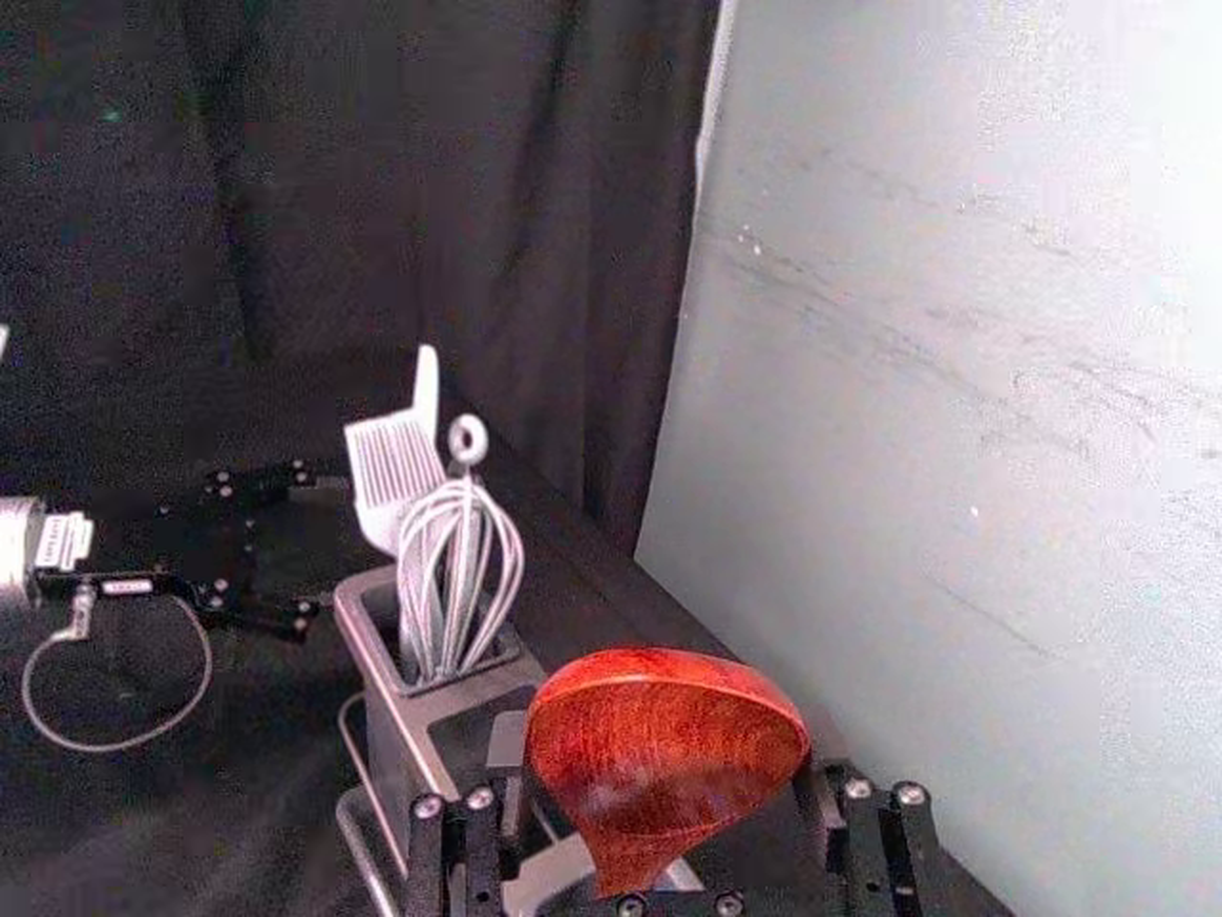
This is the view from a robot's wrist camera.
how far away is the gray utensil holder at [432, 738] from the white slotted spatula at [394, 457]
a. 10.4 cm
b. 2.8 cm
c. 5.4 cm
a. 10.4 cm
